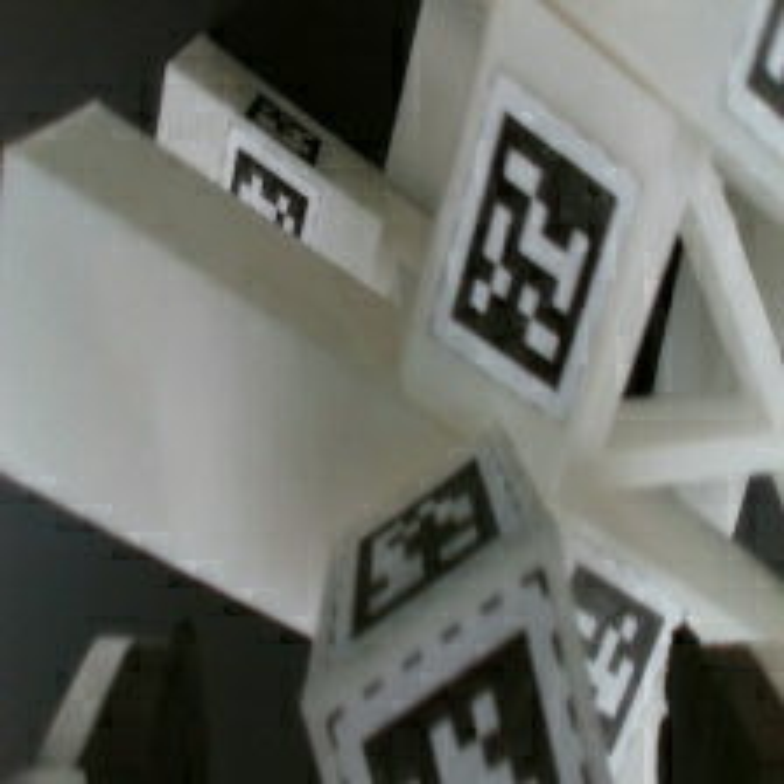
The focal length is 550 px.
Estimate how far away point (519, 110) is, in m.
0.092
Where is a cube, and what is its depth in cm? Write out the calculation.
Location: (446, 649)
Edges: (314, 659), (567, 604)
Size in pixels = sqrt((567 - 314)^2 + (659 - 604)^2) = 259 px
Physical size ≈ 3.3 cm
Distance from the camera = focal length * physical size / size in pixels = 550 * 3.3 / 259 = 7.0 cm
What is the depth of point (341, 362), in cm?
9.8
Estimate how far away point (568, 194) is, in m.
0.095
